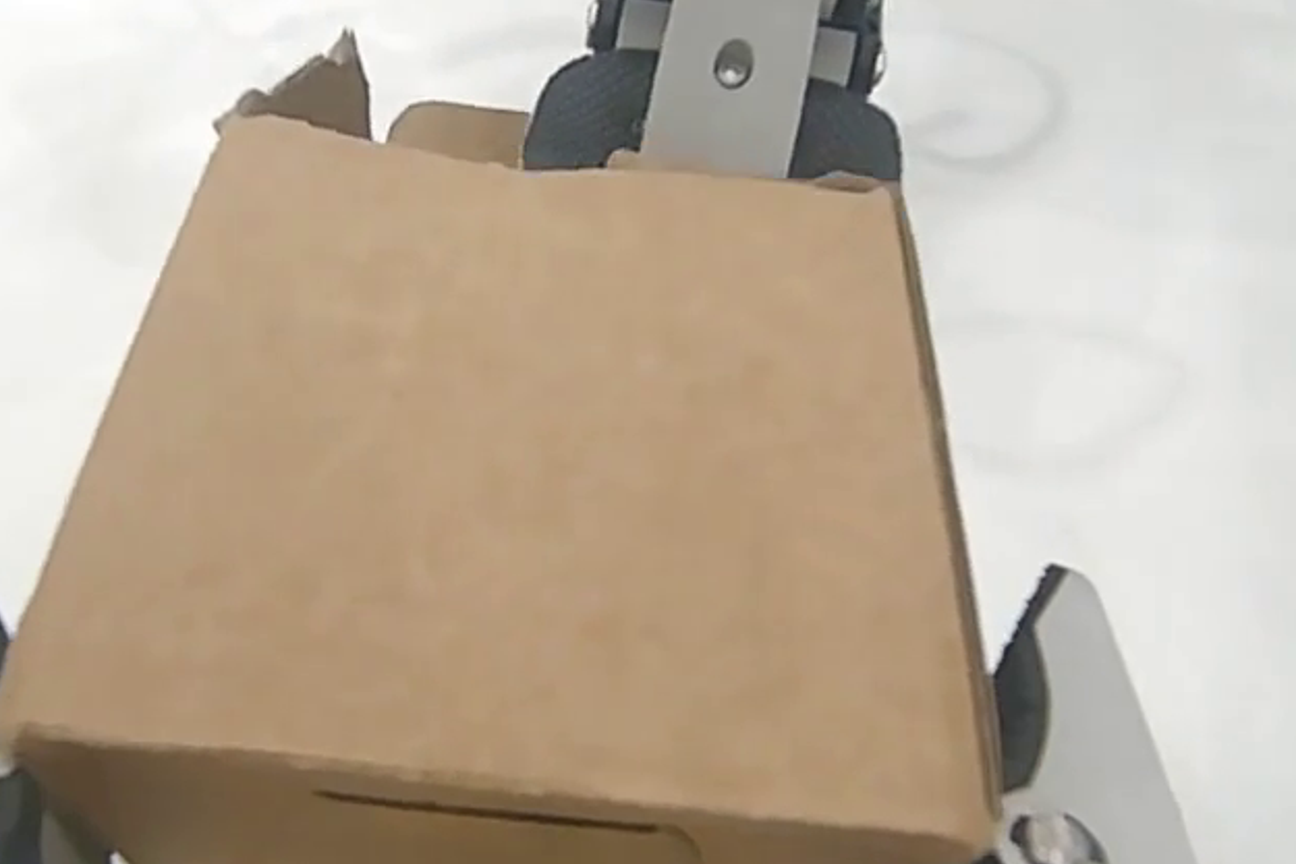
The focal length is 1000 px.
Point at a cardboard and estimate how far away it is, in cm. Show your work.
Location: (504, 581)
Edge pixels: (98, 435), (983, 679)
Span in the image = √((983 − 98)² + (679 − 435)²) = 918 px
Real span ≈ 8.2 cm
Distance from the camera = focal length × real span ÷ span in the image = 1000 × 8.2 ÷ 918 = 8.9 cm
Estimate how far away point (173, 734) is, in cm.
8.1
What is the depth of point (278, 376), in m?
0.097
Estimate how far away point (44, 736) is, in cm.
8.1
